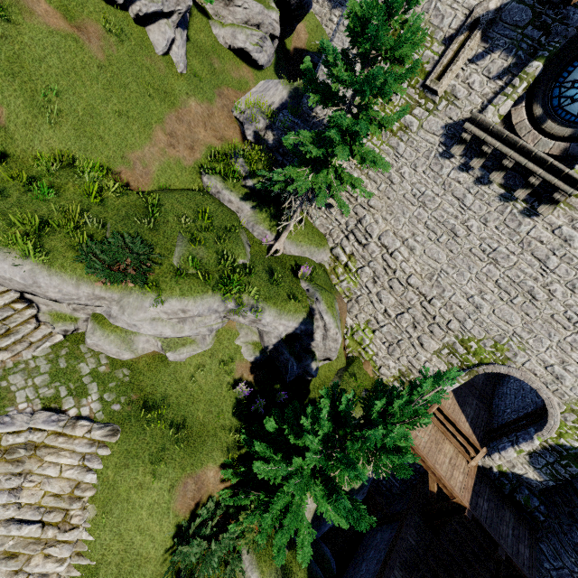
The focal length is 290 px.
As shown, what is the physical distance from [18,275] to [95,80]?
27.7 feet

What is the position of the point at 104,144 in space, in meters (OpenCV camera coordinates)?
(-7.23, -5.67, 11.31)

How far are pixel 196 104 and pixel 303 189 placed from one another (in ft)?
30.3

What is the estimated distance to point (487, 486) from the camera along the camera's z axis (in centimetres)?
1207

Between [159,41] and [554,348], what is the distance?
67.7 feet

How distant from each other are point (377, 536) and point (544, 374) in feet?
33.0

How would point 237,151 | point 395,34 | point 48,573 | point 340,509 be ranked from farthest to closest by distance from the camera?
point 237,151 > point 395,34 > point 48,573 > point 340,509

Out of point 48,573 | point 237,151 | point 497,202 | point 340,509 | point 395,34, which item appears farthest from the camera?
point 237,151

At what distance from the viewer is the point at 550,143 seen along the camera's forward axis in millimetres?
9594

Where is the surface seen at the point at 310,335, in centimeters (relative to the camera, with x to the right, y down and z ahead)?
(85, 185, 1152)

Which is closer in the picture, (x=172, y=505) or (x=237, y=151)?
(x=172, y=505)

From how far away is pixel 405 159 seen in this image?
1220 centimetres

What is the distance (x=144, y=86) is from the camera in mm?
12781

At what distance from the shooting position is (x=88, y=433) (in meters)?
8.05

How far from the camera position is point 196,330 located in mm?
9758

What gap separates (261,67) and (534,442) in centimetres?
2502

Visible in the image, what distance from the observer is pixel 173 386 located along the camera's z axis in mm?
9789

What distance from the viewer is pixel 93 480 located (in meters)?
7.88

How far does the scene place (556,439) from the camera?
1093 cm

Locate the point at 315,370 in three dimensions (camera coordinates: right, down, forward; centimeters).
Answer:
(110, 337, 1191)

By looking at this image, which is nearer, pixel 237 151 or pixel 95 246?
pixel 95 246

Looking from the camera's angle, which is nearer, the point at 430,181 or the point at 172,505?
the point at 172,505

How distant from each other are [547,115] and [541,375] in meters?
9.16
